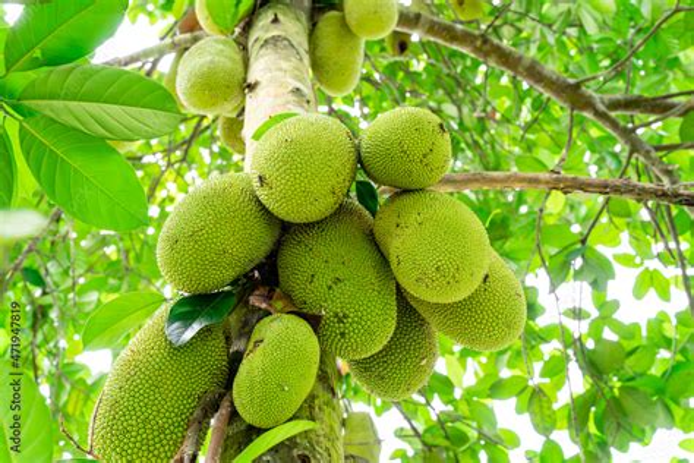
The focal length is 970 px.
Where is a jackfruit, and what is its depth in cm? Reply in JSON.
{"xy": [340, 282], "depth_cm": 169.0}
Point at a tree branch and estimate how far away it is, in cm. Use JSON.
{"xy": [535, 79], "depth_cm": 304.1}
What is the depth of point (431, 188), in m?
1.83
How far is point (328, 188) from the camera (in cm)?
169.8
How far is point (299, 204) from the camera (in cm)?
168.1
